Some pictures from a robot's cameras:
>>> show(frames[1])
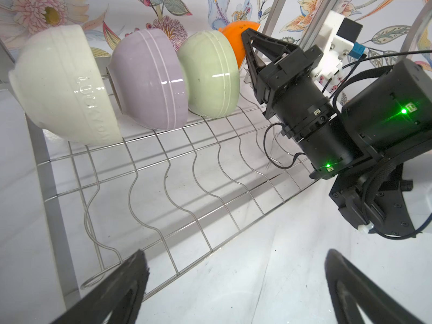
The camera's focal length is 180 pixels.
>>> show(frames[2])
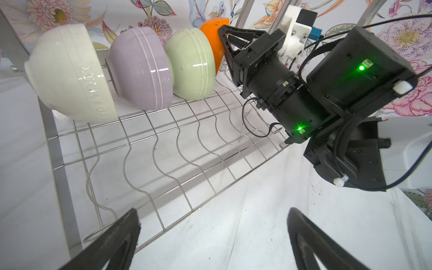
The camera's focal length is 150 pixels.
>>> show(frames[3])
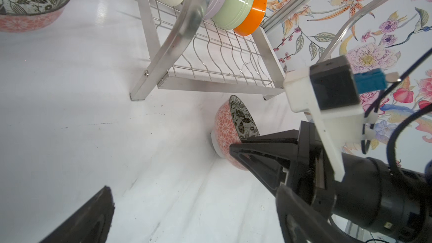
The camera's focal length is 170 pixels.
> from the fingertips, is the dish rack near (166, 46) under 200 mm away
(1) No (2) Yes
(2) Yes
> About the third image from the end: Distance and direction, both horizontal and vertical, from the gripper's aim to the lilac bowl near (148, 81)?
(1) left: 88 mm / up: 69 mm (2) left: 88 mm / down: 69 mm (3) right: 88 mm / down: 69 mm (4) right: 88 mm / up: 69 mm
(1) left: 88 mm / up: 69 mm
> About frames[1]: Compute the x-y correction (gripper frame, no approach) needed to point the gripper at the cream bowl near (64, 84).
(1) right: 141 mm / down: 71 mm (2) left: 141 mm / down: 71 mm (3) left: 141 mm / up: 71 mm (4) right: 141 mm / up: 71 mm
(3) left: 141 mm / up: 71 mm
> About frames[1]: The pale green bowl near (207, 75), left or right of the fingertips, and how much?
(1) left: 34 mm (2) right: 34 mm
(1) left: 34 mm
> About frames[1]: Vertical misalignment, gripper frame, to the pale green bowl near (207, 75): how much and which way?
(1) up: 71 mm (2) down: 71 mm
(1) up: 71 mm
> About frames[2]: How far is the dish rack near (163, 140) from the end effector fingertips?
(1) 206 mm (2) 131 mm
(1) 206 mm
